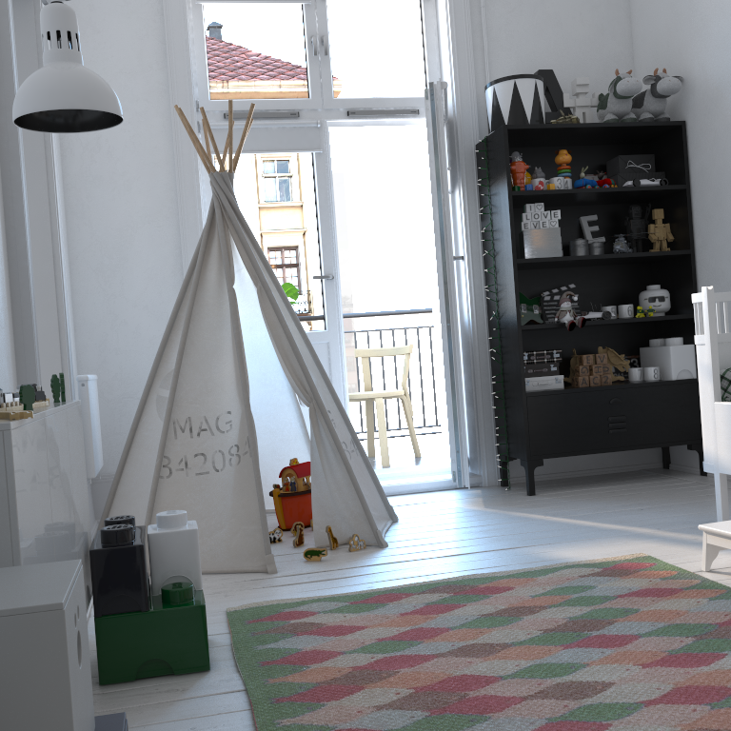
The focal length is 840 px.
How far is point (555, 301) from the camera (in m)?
4.102
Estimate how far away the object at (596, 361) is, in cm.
412.2
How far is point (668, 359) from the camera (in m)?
4.030
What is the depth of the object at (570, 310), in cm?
384.8
